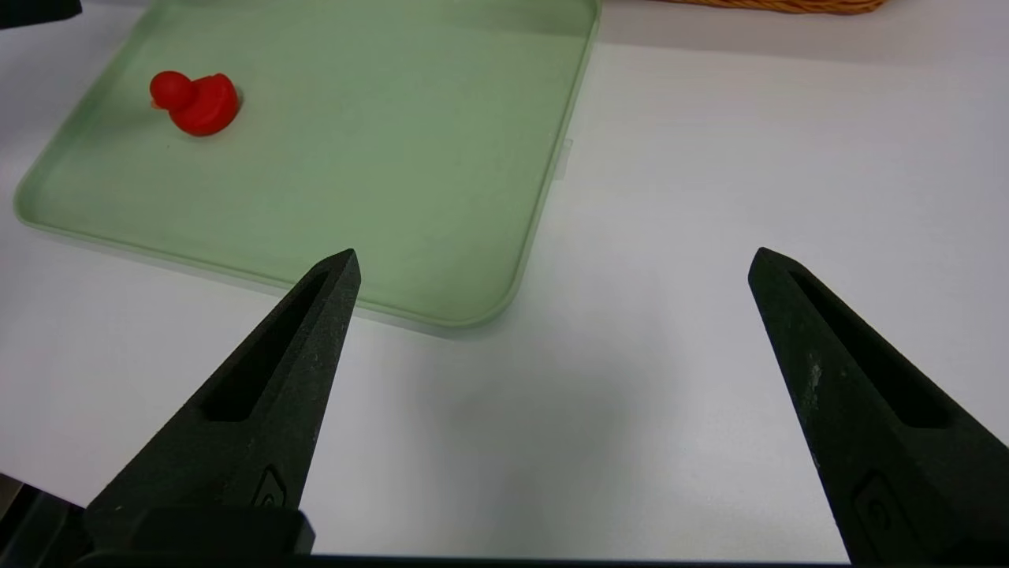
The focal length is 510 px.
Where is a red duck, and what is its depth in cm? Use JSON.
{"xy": [198, 101], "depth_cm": 35.6}
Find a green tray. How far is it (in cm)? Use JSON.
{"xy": [383, 155], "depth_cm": 33.6}
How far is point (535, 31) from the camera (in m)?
0.36
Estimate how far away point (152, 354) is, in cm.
30.7
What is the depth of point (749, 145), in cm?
29.7
